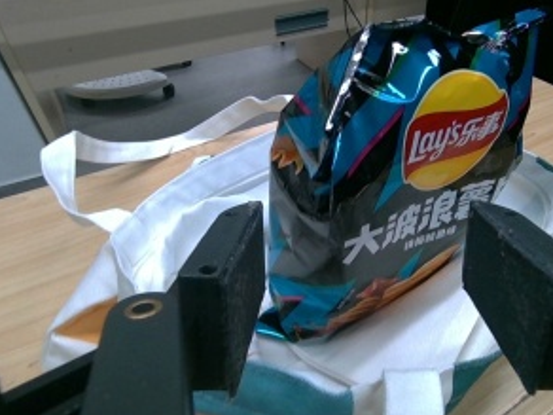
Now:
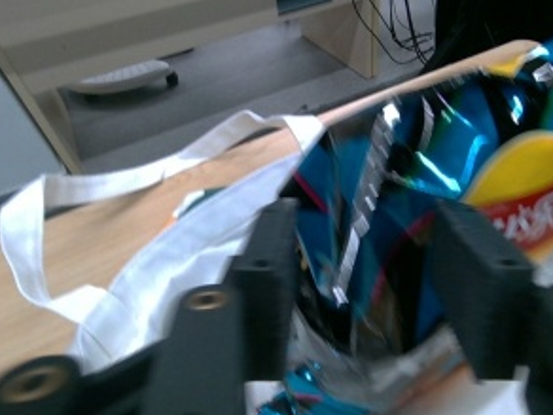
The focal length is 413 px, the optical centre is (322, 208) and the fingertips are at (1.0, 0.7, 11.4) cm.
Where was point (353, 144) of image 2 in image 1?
[339, 56]
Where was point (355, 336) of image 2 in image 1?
[332, 204]
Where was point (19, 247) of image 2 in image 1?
[58, 179]
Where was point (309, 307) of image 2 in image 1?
[299, 195]
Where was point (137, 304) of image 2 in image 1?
[154, 230]
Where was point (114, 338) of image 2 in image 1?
[136, 251]
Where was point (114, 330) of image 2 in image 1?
[136, 245]
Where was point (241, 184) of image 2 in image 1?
[244, 145]
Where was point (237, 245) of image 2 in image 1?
[237, 198]
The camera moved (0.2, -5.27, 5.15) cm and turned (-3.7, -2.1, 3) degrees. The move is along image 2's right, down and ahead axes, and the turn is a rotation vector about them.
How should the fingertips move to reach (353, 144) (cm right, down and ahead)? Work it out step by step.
Match in image 1: (339, 56)
Lens distortion: small
Corrected for the turn = (339, 56) rotated by (3.7, 2.1, -3) degrees = (346, 24)
Disparity in y = 24 - 144 = -120 px
Pixels from centre = 24 - 208 = -184 px
Depth = (focal length * move down - pixels from centre * move ahead) / disparity = (413 * (-5.27) - (-184) * 5.15) / (-120) = (-2176.51 - (-947.6)) / (-120) = -1228.91 / (-120) = 10.2 cm
Right of the camera = (x - centre x) * depth / focal length = (353 - 322) * 10.2 / 413 = 0.8 cm
Down from the camera = (y - centre y) * depth / focal length = (144 - 208) * 10.2 / 413 = -1.6 cm
Offset = (right, down, depth) - fingertips = (0.8, -1.6, 10.2) - (1.0, 0.7, 11.4) = (-0.2, -2.3, -1.2) cm
If I closed now, would that point be between the fingertips? no
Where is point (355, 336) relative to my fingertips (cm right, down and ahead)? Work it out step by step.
Match in image 1: (332, 204)
Lens distortion: small
Corrected for the turn = (332, 204) rotated by (3.7, 2.1, -3) degrees = (346, 176)
Disparity in y = 176 - 336 = -160 px
Pixels from centre = 176 - 208 = -32 px
Depth = (focal length * move down - pixels from centre * move ahead) / disparity = (413 * (-5.27) - (-32) * 5.15) / (-160) = (-2176.51 - (-164.8)) / (-160) = -2011.71 / (-160) = 12.6 cm
Right of the camera = (x - centre x) * depth / focal length = (355 - 322) * 12.6 / 413 = 1.0 cm
Down from the camera = (y - centre y) * depth / focal length = (336 - 208) * 12.6 / 413 = 3.9 cm
Offset = (right, down, depth) - fingertips = (1.0, 3.9, 12.6) - (1.0, 0.7, 11.4) = (0.0, 3.2, 1.2) cm
If I closed now, would that point be between the fingertips? no
